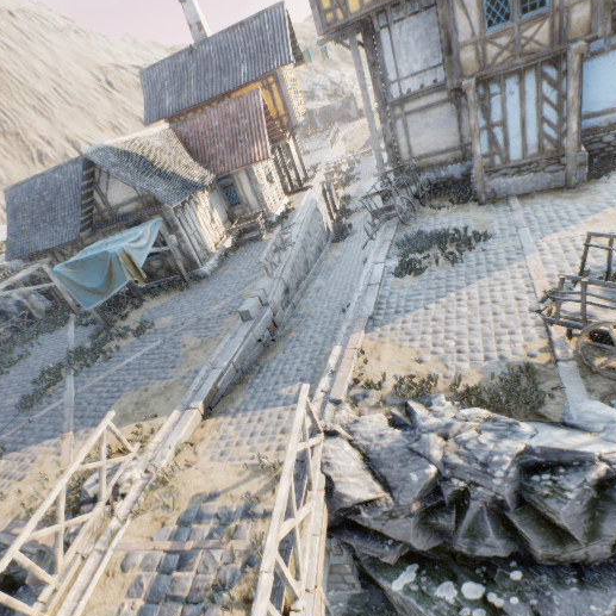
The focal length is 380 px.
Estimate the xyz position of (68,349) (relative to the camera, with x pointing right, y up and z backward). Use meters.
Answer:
(-9.80, -1.72, -15.21)

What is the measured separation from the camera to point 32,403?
1212 centimetres

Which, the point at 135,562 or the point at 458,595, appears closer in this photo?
the point at 135,562

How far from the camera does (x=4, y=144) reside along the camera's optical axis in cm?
6267

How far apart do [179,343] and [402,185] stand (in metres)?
9.97

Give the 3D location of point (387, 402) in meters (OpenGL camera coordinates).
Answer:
(1.54, -1.84, -7.42)

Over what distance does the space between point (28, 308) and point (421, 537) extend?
74.0ft

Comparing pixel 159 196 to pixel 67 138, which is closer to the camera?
pixel 159 196

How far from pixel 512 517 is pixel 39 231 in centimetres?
2162

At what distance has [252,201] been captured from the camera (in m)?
20.7

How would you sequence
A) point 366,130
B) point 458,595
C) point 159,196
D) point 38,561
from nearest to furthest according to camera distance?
point 458,595, point 38,561, point 159,196, point 366,130

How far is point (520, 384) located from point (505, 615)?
11.9 feet

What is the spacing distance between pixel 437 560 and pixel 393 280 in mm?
7053

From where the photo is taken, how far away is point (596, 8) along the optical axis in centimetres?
1059

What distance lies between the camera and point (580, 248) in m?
9.78

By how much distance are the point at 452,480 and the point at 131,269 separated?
40.8ft

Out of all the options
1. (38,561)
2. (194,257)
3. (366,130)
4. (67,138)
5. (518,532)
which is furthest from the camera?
(67,138)

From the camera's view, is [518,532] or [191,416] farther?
[191,416]

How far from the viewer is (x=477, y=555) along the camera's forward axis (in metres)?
6.46

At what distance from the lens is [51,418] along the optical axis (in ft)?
36.1

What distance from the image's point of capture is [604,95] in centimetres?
1284

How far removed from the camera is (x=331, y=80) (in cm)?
6007

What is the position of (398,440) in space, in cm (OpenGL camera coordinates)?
(149, -220, -632)
